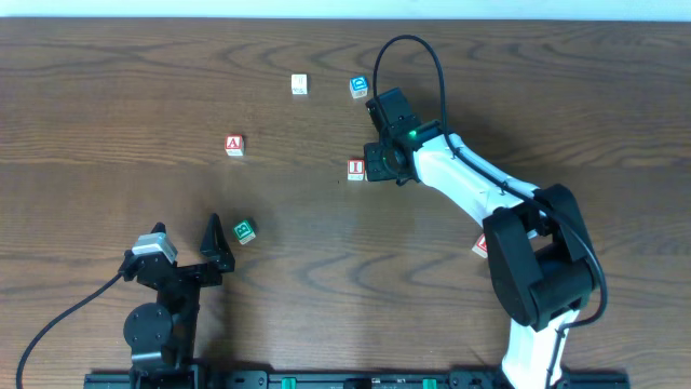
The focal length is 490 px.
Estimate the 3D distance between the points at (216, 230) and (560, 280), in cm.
47.5
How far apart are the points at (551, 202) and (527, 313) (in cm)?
11.3
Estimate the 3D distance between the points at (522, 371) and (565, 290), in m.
0.193
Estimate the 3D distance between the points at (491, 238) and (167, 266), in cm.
44.0
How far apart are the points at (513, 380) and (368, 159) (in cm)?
40.1
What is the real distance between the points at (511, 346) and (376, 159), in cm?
36.4
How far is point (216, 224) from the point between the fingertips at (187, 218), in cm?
5.1
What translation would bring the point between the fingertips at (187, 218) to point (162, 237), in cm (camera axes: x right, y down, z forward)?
-4.1, 2.9, 0.9
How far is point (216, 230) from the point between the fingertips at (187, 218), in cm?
5.3
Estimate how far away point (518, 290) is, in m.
0.486
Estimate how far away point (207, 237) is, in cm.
69.7
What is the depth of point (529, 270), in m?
0.485
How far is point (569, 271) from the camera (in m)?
0.498
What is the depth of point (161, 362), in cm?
57.5
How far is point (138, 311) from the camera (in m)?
0.589
